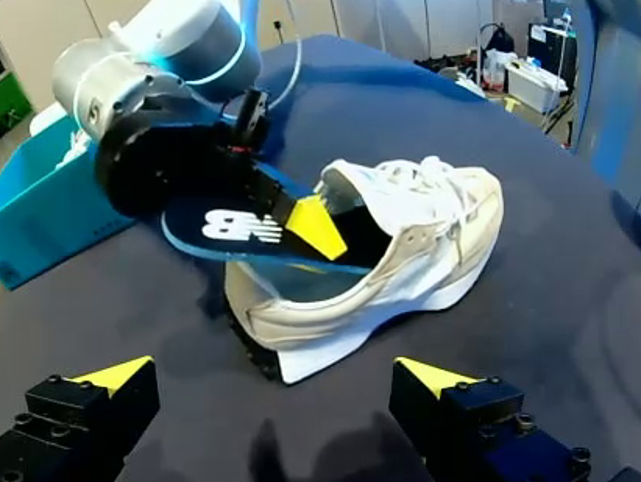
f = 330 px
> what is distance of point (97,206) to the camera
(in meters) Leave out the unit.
0.389
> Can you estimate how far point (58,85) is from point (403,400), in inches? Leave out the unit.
15.9
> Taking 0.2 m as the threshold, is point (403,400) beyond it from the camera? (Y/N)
N
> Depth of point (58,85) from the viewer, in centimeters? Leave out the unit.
24.2
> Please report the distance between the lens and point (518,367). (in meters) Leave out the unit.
0.231
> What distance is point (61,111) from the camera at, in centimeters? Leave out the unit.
153.6
